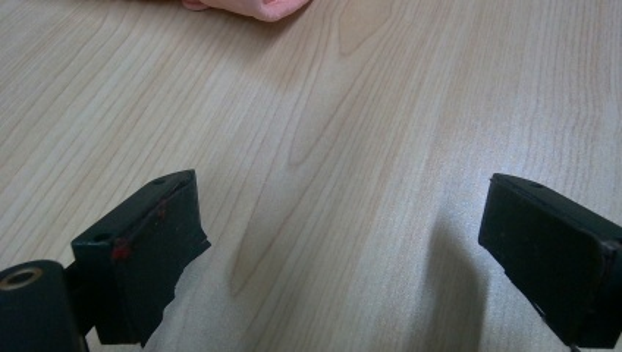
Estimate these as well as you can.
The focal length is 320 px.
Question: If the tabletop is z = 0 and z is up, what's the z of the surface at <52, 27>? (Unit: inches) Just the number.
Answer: 0.0

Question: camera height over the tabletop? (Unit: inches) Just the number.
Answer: 4.3

